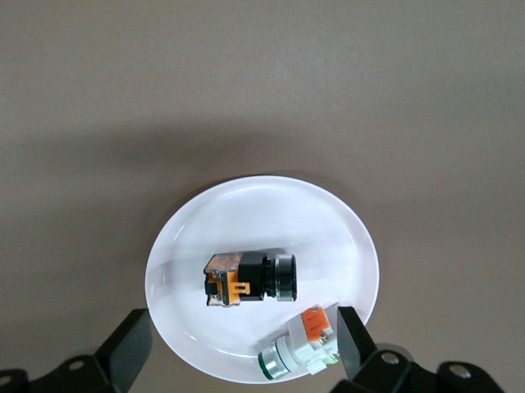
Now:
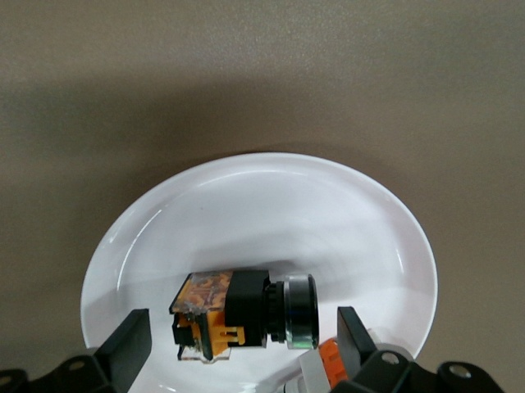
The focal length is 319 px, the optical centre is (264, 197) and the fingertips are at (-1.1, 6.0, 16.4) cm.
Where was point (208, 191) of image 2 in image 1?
[229, 199]
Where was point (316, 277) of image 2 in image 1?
[296, 256]
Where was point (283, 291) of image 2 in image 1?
[274, 264]
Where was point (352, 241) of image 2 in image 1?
[322, 235]
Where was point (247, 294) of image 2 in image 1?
[252, 263]
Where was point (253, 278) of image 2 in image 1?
[256, 256]
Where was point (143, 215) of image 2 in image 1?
[186, 215]
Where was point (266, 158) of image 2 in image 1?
[267, 179]
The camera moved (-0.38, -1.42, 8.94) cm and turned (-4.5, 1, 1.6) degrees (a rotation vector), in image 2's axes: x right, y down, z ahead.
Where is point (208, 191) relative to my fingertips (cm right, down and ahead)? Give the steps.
Match in image 1: (229, 199)
Lens distortion: small
With the camera's turn undone = (229, 199) rotated by (4.5, -1, -1.6) degrees = (223, 175)
Shift in y = 175 - 191 = -16 px
Pixels from centre = 175 - 197 = -22 px
Depth = (focal length × move down - pixels from centre × move ahead) / shift = (319 × (-1.42) - (-22) × 8.94) / (-16) = (-452.98 - (-196.68)) / (-16) = -256.3 / (-16) = 16.0 cm
Right of the camera = (x - centre x) × depth / focal length = (208 - 264) × 16.0 / 319 = -2.8 cm
Down from the camera = (y - centre y) × depth / focal length = (191 - 197) × 16.0 / 319 = -0.3 cm
Offset = (right, down, depth) - fingertips = (-2.8, -0.3, 16.0) - (-1.1, 6.0, 16.4) = (-1.7, -6.3, -0.4) cm
Between the fingers? no
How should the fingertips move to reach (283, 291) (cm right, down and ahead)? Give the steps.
Match in image 1: (274, 264)
Lens distortion: small
With the camera's turn undone = (274, 264) rotated by (4.5, -1, -1.6) degrees = (270, 238)
Shift in y = 238 - 291 = -53 px
Pixels from centre = 238 - 197 = 41 px
Depth = (focal length × move down - pixels from centre × move ahead) / shift = (319 × (-1.42) - 41 × 8.94) / (-53) = (-452.98 - 366.54) / (-53) = -819.52 / (-53) = 15.5 cm
Right of the camera = (x - centre x) × depth / focal length = (283 - 264) × 15.5 / 319 = 0.9 cm
Down from the camera = (y - centre y) × depth / focal length = (291 - 197) × 15.5 / 319 = 4.6 cm
Offset = (right, down, depth) - fingertips = (0.9, 4.6, 15.5) - (-1.1, 6.0, 16.4) = (2.0, -1.4, -0.9) cm
Between the fingers? maybe
